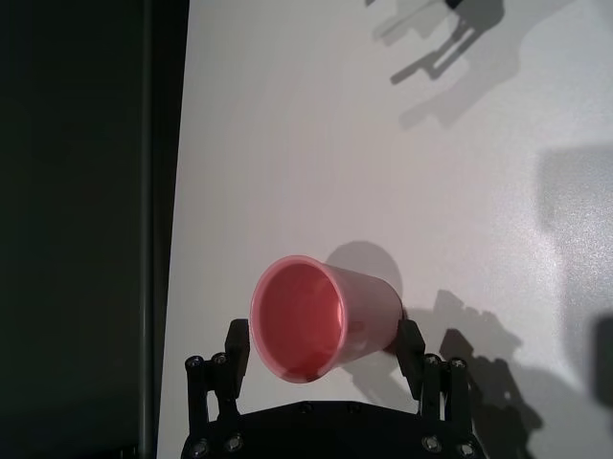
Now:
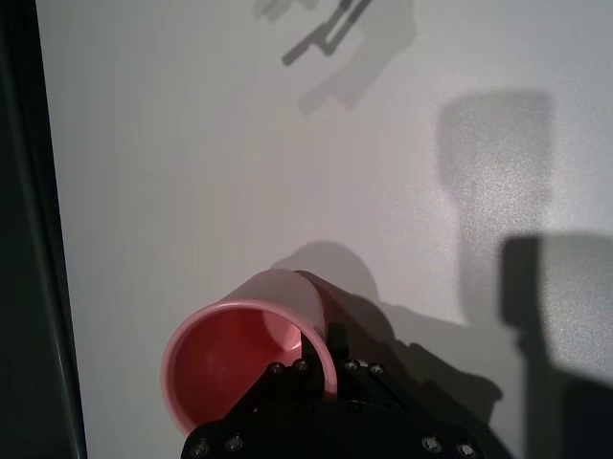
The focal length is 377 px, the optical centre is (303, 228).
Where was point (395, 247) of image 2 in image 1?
[465, 257]
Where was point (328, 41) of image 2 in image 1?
[435, 67]
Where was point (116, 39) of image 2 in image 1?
[247, 46]
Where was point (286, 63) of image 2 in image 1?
[394, 82]
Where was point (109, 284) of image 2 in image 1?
[204, 251]
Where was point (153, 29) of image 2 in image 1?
[281, 40]
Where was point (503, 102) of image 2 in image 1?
[595, 140]
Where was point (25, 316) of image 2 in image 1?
[120, 271]
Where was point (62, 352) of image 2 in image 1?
[146, 307]
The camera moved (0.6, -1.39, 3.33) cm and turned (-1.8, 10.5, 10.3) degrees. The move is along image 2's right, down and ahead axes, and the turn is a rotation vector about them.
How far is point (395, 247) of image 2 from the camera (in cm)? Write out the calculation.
Match in image 1: (465, 257)
Lens distortion: small
Without the rotation = (465, 257) rotated by (1.8, -10.5, -10.3) degrees = (390, 222)
Disparity in y = 222 - 247 = -25 px
Pixels from centre = 222 - 228 = -6 px
Depth = (focal length · move down - pixels from centre · move ahead) / disparity = (377 · (-1.39) - (-6) · 3.33) / (-25) = (-524.03 - (-19.98)) / (-25) = -504.05 / (-25) = 20.2 cm
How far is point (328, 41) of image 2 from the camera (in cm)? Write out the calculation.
Match in image 1: (435, 67)
Lens distortion: small
Without the rotation = (435, 67) rotated by (1.8, -10.5, -10.3) degrees = (332, 45)
Disparity in x = 332 - 328 = 4 px, too small to triangulate
Depth ≈ 22.7 cm
